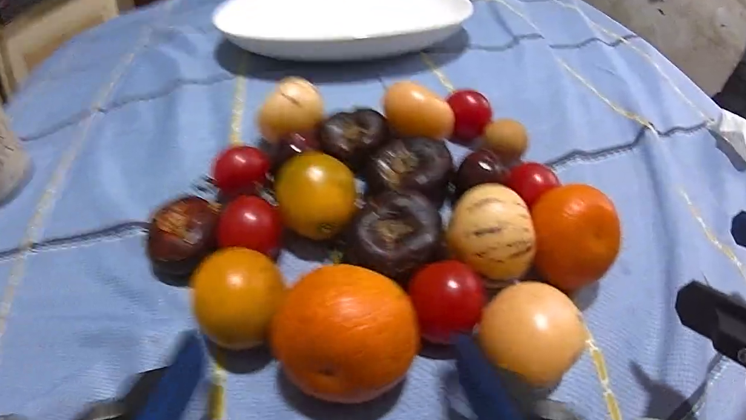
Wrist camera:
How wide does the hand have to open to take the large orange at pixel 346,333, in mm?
It's about 45 mm across.
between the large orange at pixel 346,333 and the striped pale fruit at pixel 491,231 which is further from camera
The striped pale fruit is the farther one.
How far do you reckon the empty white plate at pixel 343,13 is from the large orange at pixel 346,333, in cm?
Straight line: 38.0 cm.
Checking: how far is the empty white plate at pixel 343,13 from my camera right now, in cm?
About 36.1 cm from the camera.
